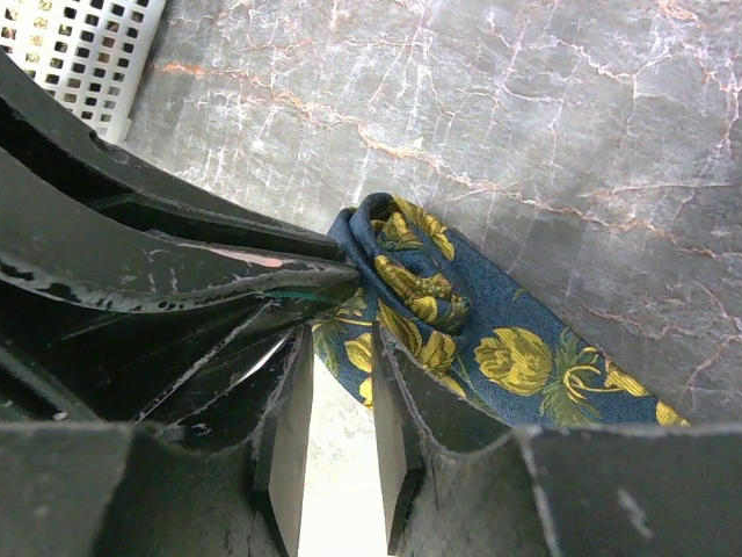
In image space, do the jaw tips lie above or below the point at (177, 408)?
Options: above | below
above

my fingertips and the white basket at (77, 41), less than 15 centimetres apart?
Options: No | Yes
No

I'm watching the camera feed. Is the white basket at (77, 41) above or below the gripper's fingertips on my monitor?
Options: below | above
above

